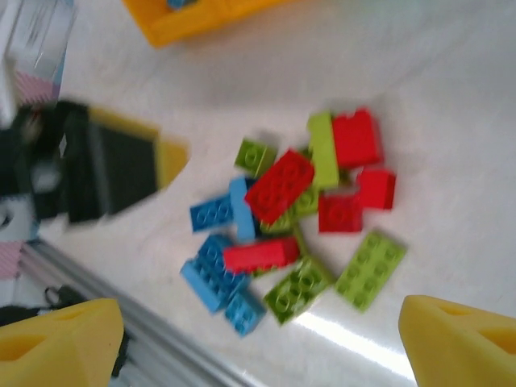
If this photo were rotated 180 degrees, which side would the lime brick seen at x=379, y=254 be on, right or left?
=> Left.
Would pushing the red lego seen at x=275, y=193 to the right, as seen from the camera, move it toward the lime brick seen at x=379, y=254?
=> Yes.
